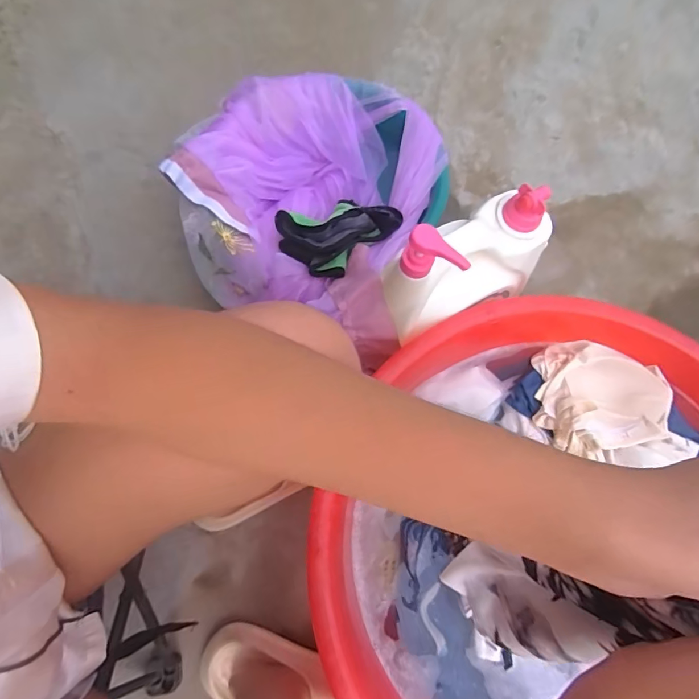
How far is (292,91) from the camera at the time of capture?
0.719 m

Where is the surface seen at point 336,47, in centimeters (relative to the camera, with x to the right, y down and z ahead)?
(-2.6, -62.3, 92.6)

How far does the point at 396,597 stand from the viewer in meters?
0.534

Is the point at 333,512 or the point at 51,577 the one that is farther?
the point at 333,512

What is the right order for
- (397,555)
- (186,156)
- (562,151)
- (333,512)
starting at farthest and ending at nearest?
(562,151) > (186,156) > (397,555) > (333,512)

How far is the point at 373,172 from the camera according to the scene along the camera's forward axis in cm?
74.6

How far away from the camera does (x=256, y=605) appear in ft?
2.011

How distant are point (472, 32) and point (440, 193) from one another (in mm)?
538

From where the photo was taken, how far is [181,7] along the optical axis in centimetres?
94.9

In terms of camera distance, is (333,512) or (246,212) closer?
(333,512)

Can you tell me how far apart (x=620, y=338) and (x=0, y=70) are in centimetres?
123.1

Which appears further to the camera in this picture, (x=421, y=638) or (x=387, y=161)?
(x=387, y=161)

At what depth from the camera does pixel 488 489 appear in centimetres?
15.4

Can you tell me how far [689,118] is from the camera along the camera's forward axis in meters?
0.883

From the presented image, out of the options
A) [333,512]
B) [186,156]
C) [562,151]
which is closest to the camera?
[333,512]

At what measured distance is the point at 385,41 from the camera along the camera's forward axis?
0.935 metres

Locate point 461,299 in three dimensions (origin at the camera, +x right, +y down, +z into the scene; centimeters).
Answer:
(13.7, -6.1, 54.9)

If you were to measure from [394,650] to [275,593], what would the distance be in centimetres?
18.1

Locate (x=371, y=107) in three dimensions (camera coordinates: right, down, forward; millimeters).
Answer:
(36, -398, 740)

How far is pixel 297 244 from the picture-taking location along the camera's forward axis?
0.582 meters

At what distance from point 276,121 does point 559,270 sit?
0.540 meters

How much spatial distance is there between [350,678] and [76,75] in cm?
114.7

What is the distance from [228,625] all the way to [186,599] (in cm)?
7.1
